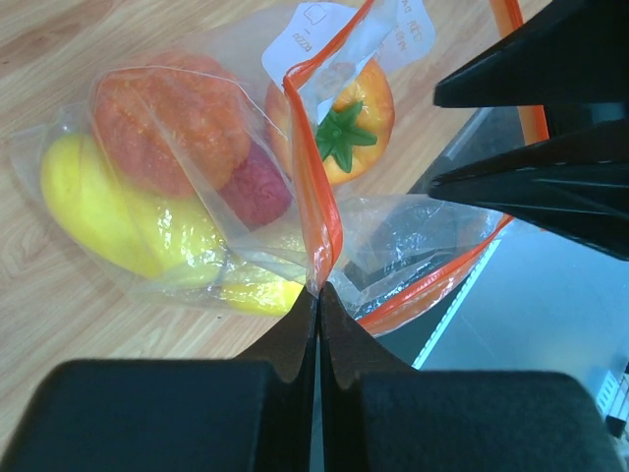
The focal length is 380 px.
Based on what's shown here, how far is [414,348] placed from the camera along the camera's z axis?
1.269 ft

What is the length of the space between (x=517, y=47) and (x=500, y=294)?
14.71 inches

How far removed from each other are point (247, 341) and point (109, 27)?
9.59 inches

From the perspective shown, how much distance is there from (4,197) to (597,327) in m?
0.709

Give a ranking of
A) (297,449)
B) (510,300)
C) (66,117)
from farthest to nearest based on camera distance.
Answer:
(510,300) → (66,117) → (297,449)

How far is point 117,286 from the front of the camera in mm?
258

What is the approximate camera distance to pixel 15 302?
23.0cm

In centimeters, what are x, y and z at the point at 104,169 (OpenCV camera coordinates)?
(-11.7, -3.7, 20.6)

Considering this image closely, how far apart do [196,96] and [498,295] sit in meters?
0.402

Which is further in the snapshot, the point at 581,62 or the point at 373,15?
the point at 373,15

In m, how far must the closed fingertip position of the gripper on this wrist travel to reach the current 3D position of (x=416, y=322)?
0.265

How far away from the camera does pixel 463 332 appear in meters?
0.422

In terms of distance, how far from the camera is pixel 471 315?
1.403 feet

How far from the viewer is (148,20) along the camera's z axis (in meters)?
0.265

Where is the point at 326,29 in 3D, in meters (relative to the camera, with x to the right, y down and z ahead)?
(0.003, -0.097, 0.177)

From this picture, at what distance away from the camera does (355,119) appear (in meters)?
0.201

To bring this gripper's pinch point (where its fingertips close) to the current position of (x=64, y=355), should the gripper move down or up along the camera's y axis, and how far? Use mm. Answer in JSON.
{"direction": "down", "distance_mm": 54}

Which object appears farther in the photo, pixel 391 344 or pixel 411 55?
pixel 391 344

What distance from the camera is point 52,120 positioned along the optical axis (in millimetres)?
238

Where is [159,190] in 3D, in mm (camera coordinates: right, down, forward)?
(-86, -26, 203)

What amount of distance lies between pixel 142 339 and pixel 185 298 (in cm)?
4.4

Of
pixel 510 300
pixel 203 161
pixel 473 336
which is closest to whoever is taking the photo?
pixel 203 161

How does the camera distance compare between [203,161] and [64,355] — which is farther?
[64,355]

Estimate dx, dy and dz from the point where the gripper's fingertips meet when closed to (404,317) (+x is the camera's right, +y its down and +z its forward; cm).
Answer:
(3.7, 1.3, 1.6)

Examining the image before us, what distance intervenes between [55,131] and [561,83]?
271 mm

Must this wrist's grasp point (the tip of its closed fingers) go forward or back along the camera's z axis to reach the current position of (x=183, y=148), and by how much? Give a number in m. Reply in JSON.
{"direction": "forward", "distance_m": 0.043}

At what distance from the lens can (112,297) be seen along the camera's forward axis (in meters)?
0.257
